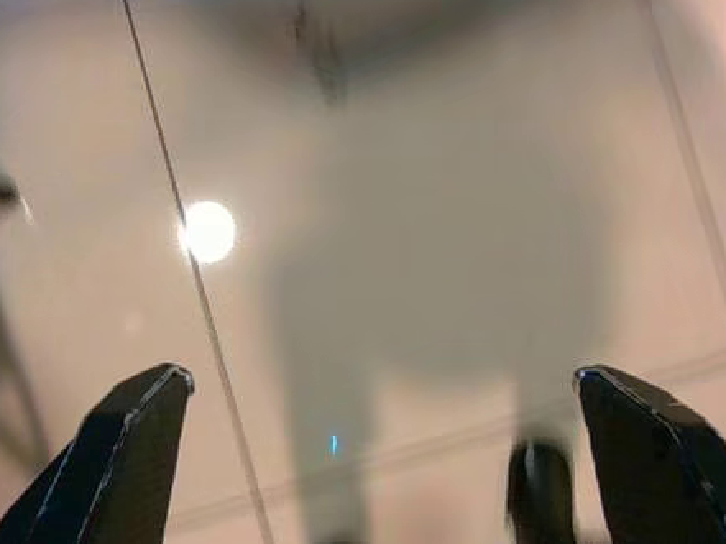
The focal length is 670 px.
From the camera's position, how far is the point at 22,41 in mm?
784

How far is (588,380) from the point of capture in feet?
0.368

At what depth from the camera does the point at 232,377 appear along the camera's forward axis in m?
0.703

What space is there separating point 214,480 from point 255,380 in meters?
0.112

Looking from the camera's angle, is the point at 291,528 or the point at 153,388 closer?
the point at 153,388

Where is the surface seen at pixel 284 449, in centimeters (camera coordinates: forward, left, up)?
(69.8, 8.2, -18.6)

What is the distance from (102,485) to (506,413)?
27.17 inches

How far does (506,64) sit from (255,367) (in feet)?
1.574

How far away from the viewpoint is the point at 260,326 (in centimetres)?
71.1

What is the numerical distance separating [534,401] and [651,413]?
0.671 metres

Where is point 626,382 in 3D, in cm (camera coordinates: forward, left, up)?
(10.1, -3.9, -1.7)

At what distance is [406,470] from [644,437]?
646 millimetres

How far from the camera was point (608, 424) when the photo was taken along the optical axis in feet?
0.336

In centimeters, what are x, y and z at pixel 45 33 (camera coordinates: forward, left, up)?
(78.3, 37.0, 27.7)

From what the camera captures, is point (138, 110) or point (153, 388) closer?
point (153, 388)

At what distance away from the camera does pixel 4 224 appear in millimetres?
718

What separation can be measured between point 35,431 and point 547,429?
0.542 m

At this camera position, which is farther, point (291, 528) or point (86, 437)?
point (291, 528)

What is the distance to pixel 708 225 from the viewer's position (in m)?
0.798

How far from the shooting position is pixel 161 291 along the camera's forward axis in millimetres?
708

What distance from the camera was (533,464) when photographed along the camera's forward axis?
67.8 cm
